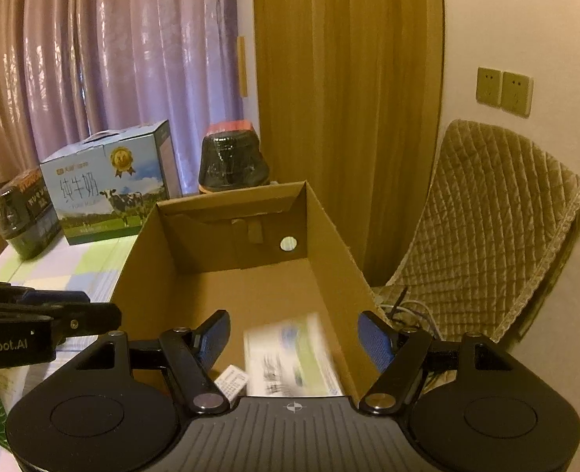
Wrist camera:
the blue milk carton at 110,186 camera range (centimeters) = 48
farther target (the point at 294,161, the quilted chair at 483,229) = point at 294,161
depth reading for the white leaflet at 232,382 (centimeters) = 25
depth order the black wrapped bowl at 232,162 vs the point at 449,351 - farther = black wrapped bowl at 232,162
